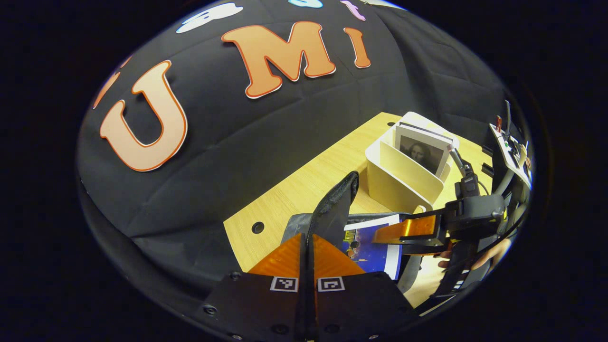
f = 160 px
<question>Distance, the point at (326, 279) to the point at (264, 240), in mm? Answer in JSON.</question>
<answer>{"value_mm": 540}</answer>
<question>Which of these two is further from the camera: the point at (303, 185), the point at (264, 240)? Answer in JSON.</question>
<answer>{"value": "point at (303, 185)"}</answer>
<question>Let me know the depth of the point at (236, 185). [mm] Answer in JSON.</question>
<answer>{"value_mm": 567}</answer>
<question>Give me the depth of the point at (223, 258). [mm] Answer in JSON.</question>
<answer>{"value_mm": 578}</answer>
